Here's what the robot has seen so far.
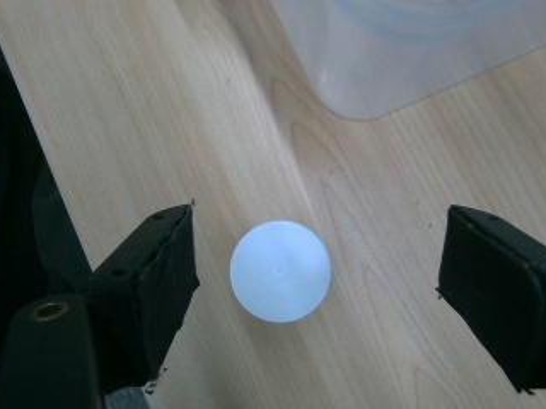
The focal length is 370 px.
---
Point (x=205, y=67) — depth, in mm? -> 213
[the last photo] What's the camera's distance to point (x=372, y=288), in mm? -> 196
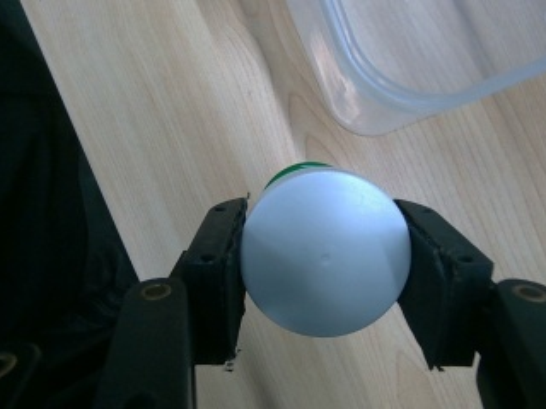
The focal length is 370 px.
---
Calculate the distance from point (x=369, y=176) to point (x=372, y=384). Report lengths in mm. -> 130
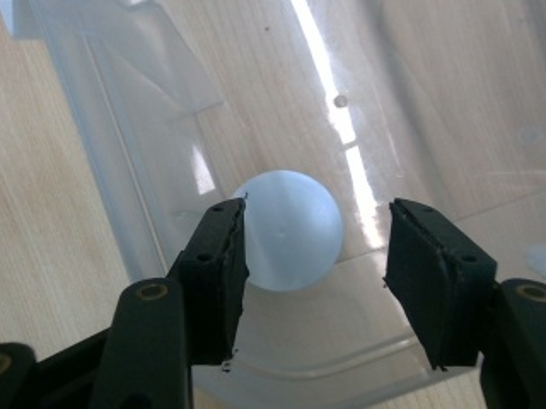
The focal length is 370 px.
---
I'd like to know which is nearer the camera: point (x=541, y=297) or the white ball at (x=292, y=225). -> point (x=541, y=297)
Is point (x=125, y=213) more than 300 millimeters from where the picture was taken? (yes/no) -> No.
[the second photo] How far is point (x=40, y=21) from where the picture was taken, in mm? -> 236
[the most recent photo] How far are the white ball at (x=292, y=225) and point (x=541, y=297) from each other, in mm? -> 108
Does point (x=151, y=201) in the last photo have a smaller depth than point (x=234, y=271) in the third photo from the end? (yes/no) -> No.
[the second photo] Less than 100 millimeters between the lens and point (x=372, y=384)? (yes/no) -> No.
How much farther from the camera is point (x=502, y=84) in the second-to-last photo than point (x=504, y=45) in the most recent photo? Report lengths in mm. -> 52
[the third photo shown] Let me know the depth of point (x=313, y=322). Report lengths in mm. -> 179
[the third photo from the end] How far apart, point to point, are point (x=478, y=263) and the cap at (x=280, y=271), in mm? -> 79
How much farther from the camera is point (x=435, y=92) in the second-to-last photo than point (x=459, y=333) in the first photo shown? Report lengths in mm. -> 32
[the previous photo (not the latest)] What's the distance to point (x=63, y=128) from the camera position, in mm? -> 306
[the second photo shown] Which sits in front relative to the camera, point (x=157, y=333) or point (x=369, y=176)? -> point (x=157, y=333)
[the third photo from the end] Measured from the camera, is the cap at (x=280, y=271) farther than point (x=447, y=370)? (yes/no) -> No.
